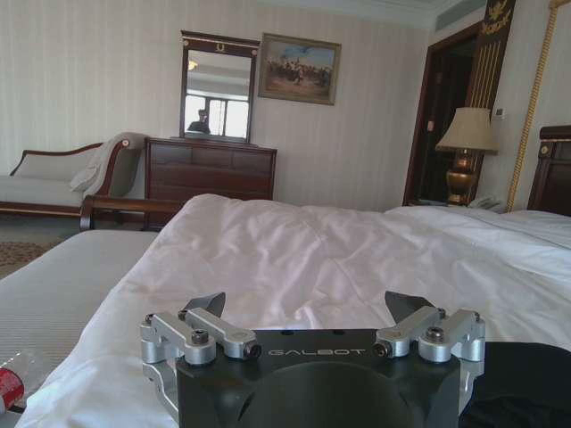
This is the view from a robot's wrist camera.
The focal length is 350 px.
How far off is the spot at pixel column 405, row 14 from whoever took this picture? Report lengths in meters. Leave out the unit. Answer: 3.619
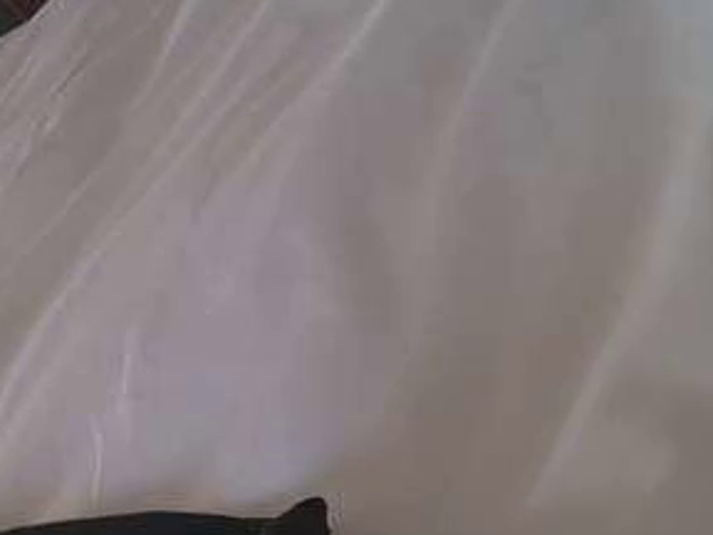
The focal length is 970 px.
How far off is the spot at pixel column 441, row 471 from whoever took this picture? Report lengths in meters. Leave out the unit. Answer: 0.218
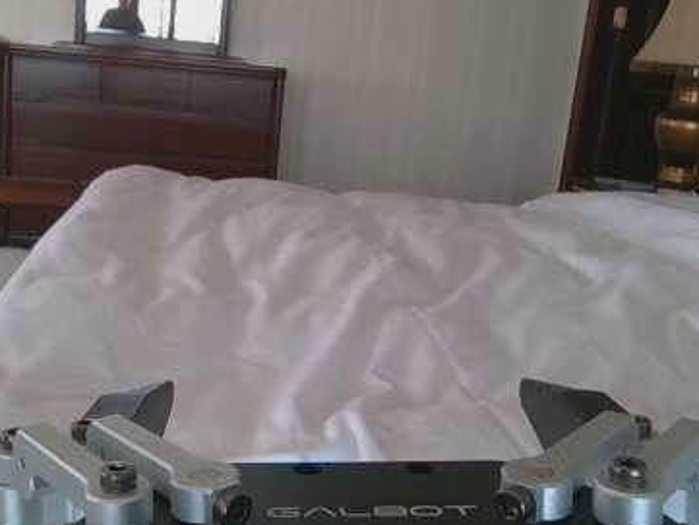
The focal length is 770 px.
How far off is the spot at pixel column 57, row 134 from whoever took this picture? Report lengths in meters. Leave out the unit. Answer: 3.036
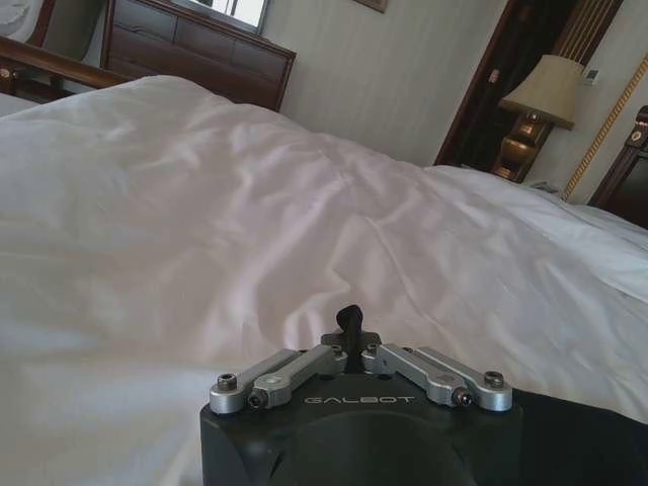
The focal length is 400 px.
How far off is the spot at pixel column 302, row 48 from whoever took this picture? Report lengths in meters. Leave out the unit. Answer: 3.086
